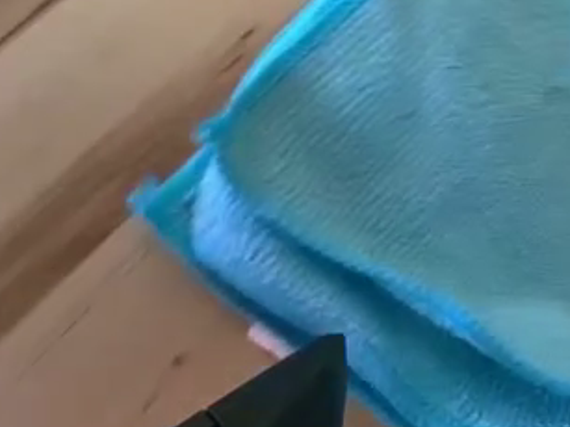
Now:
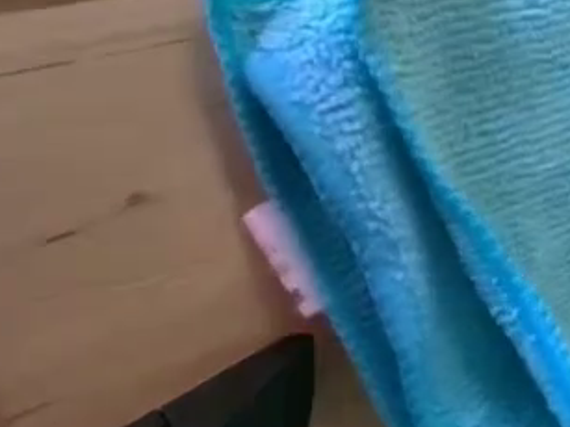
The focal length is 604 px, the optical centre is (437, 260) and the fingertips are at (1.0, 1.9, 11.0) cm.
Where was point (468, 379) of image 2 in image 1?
[446, 375]
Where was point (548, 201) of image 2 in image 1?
[454, 213]
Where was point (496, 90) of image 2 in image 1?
[368, 163]
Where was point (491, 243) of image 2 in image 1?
[404, 283]
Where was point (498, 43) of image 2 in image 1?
[351, 131]
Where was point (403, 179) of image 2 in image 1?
[324, 272]
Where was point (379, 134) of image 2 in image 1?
[292, 253]
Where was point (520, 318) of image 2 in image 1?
[454, 322]
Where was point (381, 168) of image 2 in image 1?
[305, 274]
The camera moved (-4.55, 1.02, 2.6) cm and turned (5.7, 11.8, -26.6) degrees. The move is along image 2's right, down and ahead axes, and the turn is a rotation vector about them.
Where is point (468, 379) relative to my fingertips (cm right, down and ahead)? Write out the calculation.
Match in image 1: (446, 375)
Lens distortion: small
With the camera's turn undone = (446, 375) rotated by (-5.7, -11.8, 26.6) degrees = (253, 403)
Disparity in x = 253 − 468 = -215 px
Pixels from centre = 253 − 437 = -184 px
Depth = (focal length × move right − pixels from centre × move ahead) / disparity = (604 × (-4.55) − (-184) × 2.6) / (-215) = (-2748.2 − (-478.4)) / (-215) = -2269.8 / (-215) = 10.6 cm
Right of the camera = (x − centre x) × depth / focal length = (468 − 437) × 10.6 / 604 = 0.5 cm
Down from the camera = (y − centre y) × depth / focal length = (379 − 260) × 10.6 / 604 = 2.1 cm
Offset = (right, down, depth) − fingertips = (0.5, 2.1, 10.6) − (1.0, 1.9, 11.0) = (-0.5, 0.2, -0.4) cm
Would the fingertips close on that exact spot? yes
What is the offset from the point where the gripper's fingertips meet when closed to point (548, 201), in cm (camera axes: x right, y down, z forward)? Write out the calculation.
Match in image 1: (454, 213)
Lens distortion: small
With the camera's turn undone = (454, 213) rotated by (-5.7, -11.8, 26.6) degrees = (339, 255)
Disparity in x = 339 − 548 = -209 px
Pixels from centre = 339 − 437 = -98 px
Depth = (focal length × move right − pixels from centre × move ahead) / disparity = (604 × (-4.55) − (-98) × 2.6) / (-209) = (-2748.2 − (-254.8)) / (-209) = -2493.4 / (-209) = 11.9 cm
Right of the camera = (x − centre x) × depth / focal length = (548 − 437) × 11.9 / 604 = 2.2 cm
Down from the camera = (y − centre y) × depth / focal length = (201 − 260) × 11.9 / 604 = -1.2 cm
Offset = (right, down, depth) − fingertips = (2.2, -1.2, 11.9) − (1.0, 1.9, 11.0) = (1.2, -3.1, 0.9) cm
Would the fingertips close on that exact spot? no
